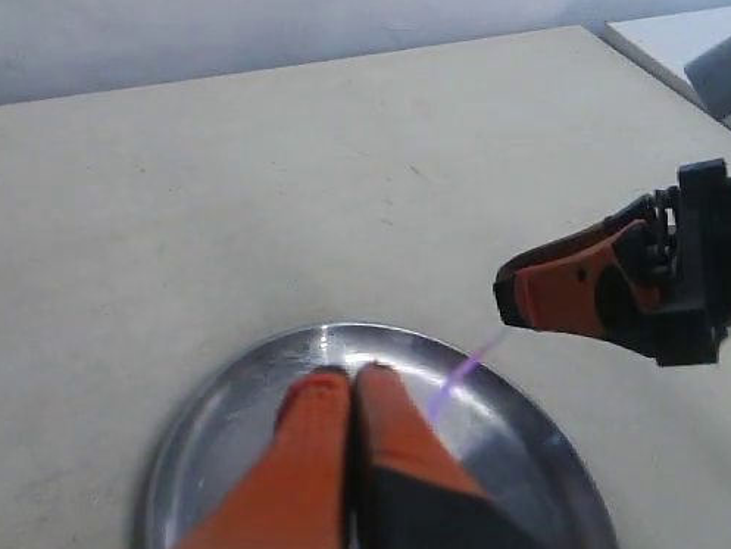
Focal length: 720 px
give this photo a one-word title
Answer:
gripper
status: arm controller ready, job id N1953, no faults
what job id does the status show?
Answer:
job id N1953
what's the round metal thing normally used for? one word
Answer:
serving
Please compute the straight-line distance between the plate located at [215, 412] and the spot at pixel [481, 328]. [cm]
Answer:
19.3 cm.
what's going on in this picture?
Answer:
orange and black gripper fingers are over a shiny round metal plate on a pale tabletop, with another orange and black gripper off to the right.
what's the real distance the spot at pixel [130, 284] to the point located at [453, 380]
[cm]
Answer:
22.0 cm.
